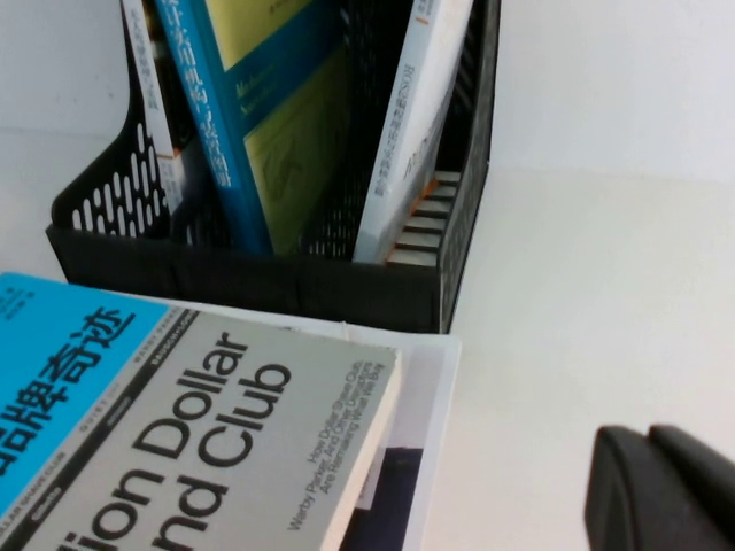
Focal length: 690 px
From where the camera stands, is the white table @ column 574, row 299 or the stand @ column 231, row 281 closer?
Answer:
the stand
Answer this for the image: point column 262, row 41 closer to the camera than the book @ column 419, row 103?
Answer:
no
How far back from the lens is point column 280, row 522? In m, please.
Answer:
0.272 m
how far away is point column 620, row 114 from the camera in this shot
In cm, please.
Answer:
57.3 cm
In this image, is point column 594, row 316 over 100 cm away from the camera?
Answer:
no
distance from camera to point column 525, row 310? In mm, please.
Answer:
492 mm
